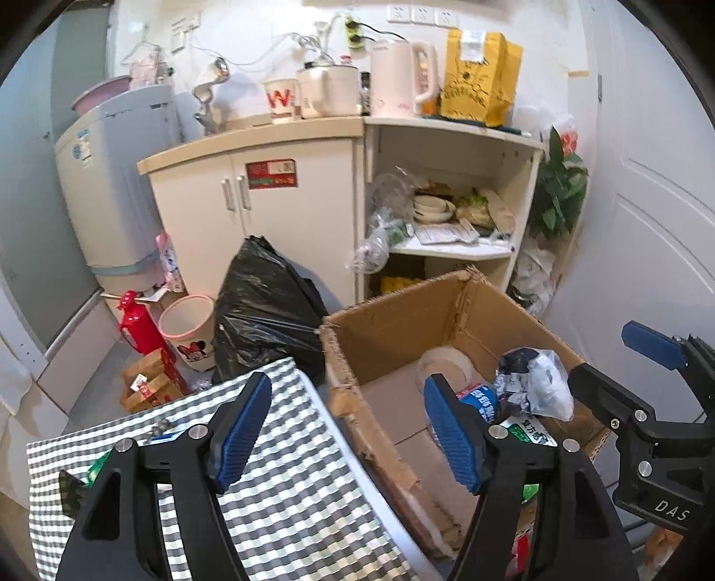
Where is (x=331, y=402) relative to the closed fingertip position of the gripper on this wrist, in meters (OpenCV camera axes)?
(-0.013, 0.048, 0.096)

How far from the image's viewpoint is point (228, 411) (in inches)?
3.27

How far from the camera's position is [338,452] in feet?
0.847

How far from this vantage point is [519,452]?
63 mm

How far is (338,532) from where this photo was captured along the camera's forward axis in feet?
0.646

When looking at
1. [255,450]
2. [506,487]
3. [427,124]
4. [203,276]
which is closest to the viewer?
[506,487]

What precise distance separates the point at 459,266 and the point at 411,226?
459 millimetres

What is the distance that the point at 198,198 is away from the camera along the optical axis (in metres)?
0.707

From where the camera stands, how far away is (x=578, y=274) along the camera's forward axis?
0.753 m

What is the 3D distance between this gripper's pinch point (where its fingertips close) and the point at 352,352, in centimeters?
20.1

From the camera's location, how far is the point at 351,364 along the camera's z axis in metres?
0.344

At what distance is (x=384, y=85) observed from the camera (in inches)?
21.21

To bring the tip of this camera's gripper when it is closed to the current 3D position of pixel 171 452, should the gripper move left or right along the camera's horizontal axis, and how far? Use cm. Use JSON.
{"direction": "left", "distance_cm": 5.5}

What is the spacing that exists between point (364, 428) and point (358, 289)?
650mm

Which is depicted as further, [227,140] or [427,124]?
[227,140]

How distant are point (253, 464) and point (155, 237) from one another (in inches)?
37.72

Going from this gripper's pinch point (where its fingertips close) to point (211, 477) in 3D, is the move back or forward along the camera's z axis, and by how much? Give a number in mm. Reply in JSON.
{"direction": "back", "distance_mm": 72}

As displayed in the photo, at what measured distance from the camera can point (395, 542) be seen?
0.587 ft

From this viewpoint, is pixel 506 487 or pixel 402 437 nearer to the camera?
pixel 506 487

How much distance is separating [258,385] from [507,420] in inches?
10.67

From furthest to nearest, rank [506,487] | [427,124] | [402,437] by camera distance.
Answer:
[427,124] → [402,437] → [506,487]

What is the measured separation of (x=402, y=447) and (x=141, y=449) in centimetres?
31.0

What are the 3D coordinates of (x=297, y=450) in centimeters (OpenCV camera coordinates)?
(-5.3, 15.6, 26.7)

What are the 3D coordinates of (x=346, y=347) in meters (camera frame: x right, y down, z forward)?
(0.000, 0.047, 0.319)

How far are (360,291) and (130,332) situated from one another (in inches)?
34.46

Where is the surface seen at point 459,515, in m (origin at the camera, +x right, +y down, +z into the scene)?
(0.130, 0.241, 0.230)
